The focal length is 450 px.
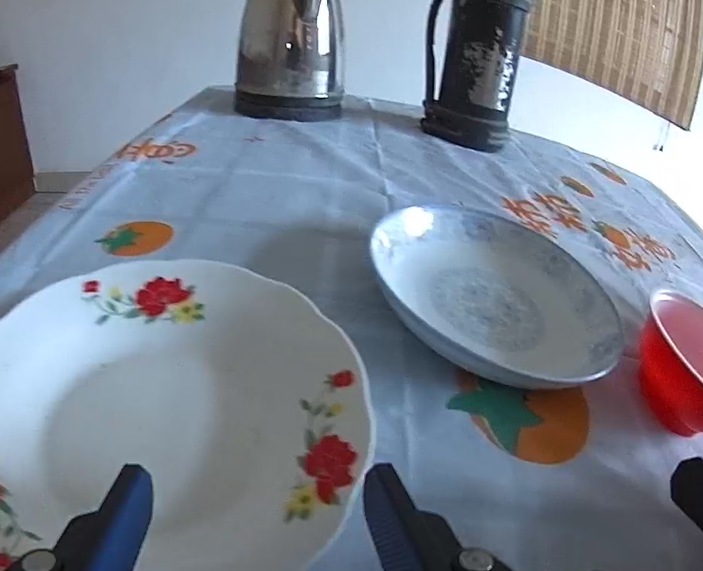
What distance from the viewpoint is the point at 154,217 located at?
1.081 ft

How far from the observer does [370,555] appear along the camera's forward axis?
5.93 inches

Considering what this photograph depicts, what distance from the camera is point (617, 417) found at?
0.778ft

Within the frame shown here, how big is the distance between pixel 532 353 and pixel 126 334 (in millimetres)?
232

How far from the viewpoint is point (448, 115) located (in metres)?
0.609

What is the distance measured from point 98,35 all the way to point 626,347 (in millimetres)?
2247

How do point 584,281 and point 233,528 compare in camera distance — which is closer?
point 233,528

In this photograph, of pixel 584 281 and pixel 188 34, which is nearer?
pixel 584 281

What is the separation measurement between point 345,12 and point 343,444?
6.155ft

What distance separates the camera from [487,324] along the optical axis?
0.277 meters

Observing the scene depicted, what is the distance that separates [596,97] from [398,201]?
188.3cm

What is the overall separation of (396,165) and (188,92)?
5.599ft

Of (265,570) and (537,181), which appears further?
(537,181)

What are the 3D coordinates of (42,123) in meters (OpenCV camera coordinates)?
(-1.550, -0.947, 1.862)

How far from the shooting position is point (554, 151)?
74.9 centimetres

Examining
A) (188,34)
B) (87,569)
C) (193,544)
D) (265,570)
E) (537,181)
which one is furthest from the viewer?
(188,34)

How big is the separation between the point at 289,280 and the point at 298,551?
0.186 meters

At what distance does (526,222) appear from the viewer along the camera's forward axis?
0.430 m

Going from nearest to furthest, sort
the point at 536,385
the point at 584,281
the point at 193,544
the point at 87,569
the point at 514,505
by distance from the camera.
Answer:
the point at 87,569, the point at 193,544, the point at 514,505, the point at 536,385, the point at 584,281

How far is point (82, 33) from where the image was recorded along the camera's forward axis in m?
1.610

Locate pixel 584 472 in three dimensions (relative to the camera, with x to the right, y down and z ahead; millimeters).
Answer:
(128, 90, 201)

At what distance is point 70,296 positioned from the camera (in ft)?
0.626

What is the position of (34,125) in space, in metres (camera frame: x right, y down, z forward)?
(-1.606, -0.948, 1.860)
